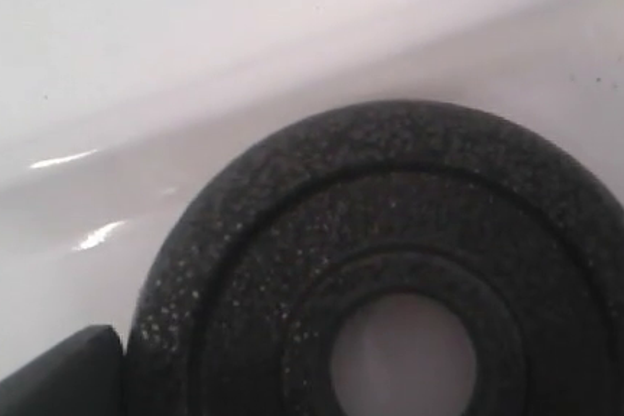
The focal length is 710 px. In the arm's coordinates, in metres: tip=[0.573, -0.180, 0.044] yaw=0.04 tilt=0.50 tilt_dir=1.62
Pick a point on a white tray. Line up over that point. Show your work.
White tray: pixel (611, 59)
Where the gripper would land: (402, 366)
Offset right in the picture ≈ 0.041 m
Offset up in the picture ≈ 0.058 m
Picture right, in the arm's axes = (cos(yaw), sin(yaw)) = (cos(0.04), sin(0.04)) = (0.999, 0.040)
Picture up, in the arm's axes = (-sin(yaw), cos(yaw)) = (-0.040, 0.999)
Move = offset right * picture right + offset up * picture up = 0.041 * (0.999, 0.040) + 0.058 * (-0.040, 0.999) = (0.039, 0.060) m
New position = tip + move = (0.573, -0.180) + (0.039, 0.060) = (0.612, -0.120) m
Length of the move = sqrt(0.039^2 + 0.060^2) = 0.072 m
Already lined up (within 0.02 m)? 0.072 >= 0.02, so no
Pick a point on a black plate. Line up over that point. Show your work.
Black plate: pixel (402, 347)
Where the gripper would land: (402, 366)
Offset right in the picture ≈ 0.000 m
Offset up in the picture ≈ 0.003 m
Picture right, in the arm's axes = (cos(yaw), sin(yaw)) = (cos(0.04), sin(0.04)) = (0.999, 0.040)
Picture up, in the arm's axes = (-sin(yaw), cos(yaw)) = (-0.040, 0.999)
Move = offset right * picture right + offset up * picture up = 0.000 * (0.999, 0.040) + 0.003 * (-0.040, 0.999) = (0.000, 0.003) m
New position = tip + move = (0.573, -0.180) + (0.000, 0.003) = (0.573, -0.177) m
Length of the move = sqrt(0.000^2 + 0.003^2) = 0.003 m
Already lined up (within 0.02 m)? 0.003 < 0.02, so yes
